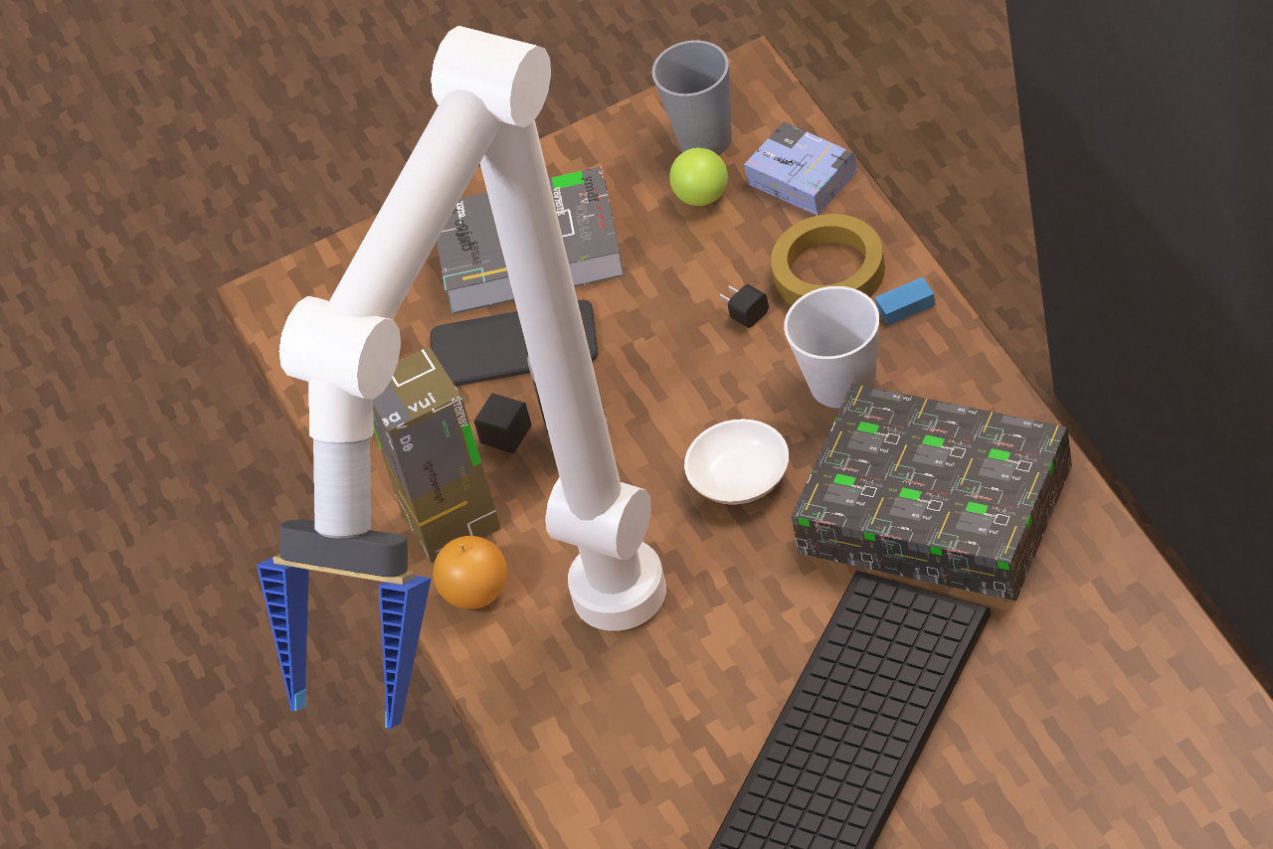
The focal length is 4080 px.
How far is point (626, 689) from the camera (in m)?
3.63
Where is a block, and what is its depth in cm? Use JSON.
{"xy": [905, 301], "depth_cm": 385.0}
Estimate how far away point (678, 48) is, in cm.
399.5
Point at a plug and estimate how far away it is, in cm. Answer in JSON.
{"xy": [747, 305], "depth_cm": 386.2}
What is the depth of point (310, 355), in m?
3.17
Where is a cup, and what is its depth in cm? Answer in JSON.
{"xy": [695, 93], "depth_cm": 394.7}
